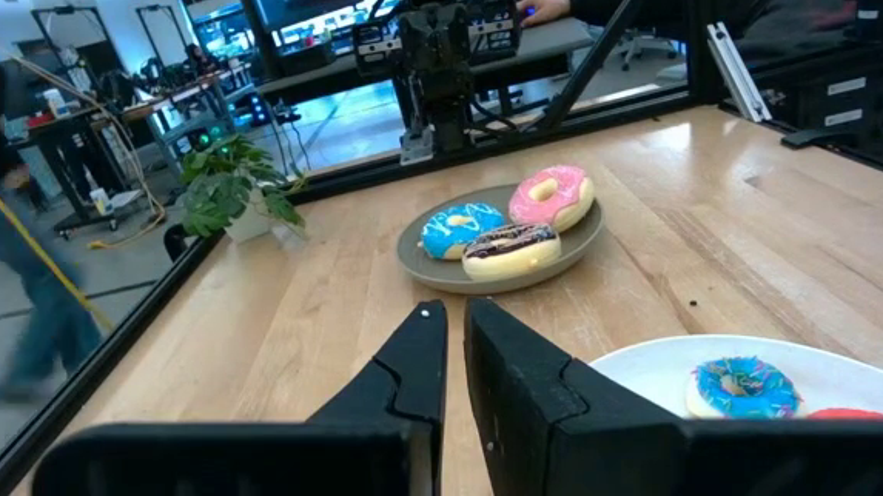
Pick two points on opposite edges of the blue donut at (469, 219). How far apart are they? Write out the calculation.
Physical size ≈ 7.4 cm
Edges: (428, 251), (488, 205)
Size in the image = √((488 − 428)² + (251 − 205)²) = 76 px
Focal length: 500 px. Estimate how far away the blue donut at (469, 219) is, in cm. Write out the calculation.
Depth = focal length × physical size ÷ size in the image = 500 × 7.4 ÷ 76 = 48.7 cm
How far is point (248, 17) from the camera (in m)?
1.189
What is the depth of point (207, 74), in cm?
412.8
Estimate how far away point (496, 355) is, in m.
0.079
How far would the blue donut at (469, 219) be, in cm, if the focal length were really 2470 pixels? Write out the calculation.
Depth = focal length × physical size ÷ size in the image = 2470 × 7.4 ÷ 76 = 240.5 cm
